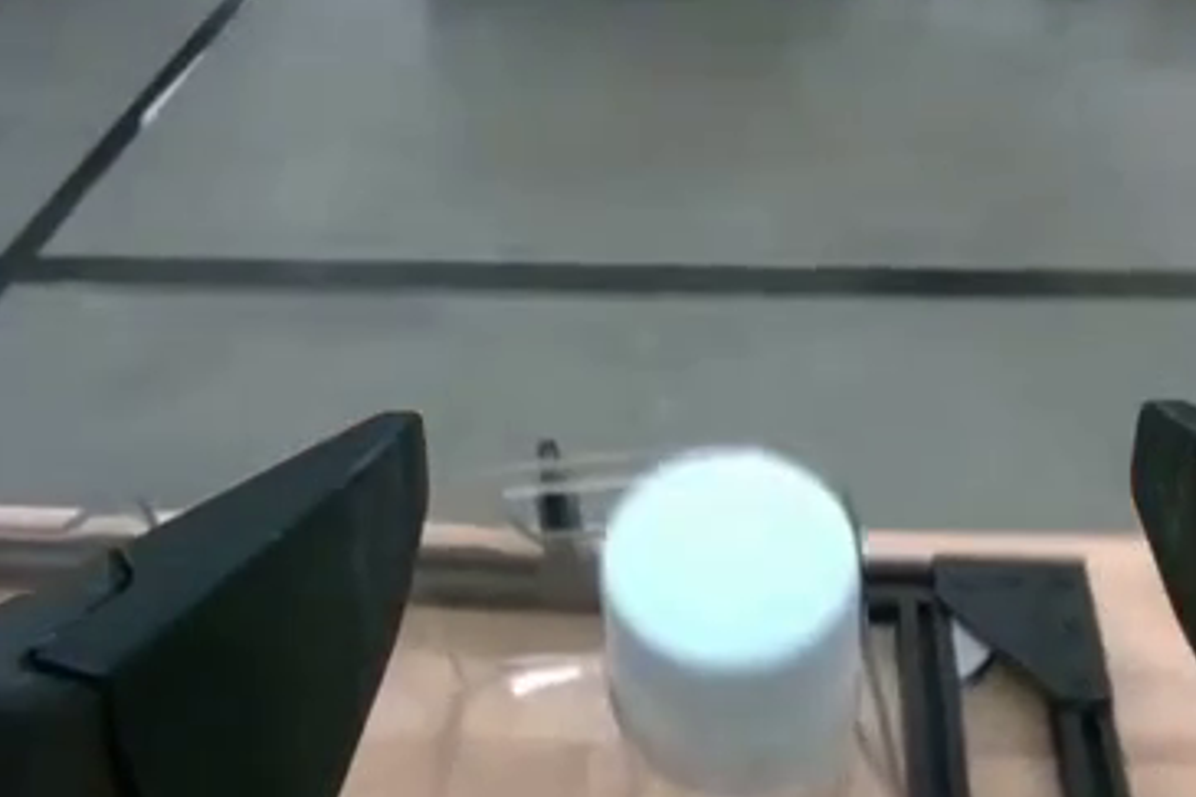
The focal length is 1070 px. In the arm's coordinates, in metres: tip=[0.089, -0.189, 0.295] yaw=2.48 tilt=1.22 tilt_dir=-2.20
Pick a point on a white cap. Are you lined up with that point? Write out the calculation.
White cap: at (729, 542)
Spot straight below the gripper: (810, 558)
Offset right in the picture ≈ -0.009 m
Offset up in the picture ≈ 0.003 m
Picture right, in the arm's axes = (cos(yaw), sin(yaw)) = (cos(2.48), sin(2.48)) = (-0.789, 0.614)
Picture up, in the arm's axes = (-sin(yaw), cos(yaw)) = (-0.614, -0.789)
Move = offset right × picture right + offset up × picture up = -0.009 × (-0.789, 0.614) + 0.003 × (-0.614, -0.789) = (0.005, -0.008) m
Target = tip + move = (0.089, -0.189) + (0.005, -0.008) = (0.094, -0.197) m
Length of the move = √(0.005² + (-0.008)²) = 0.009 m
Lined up (within 0.02 m)? 0.009 < 0.02, so yes
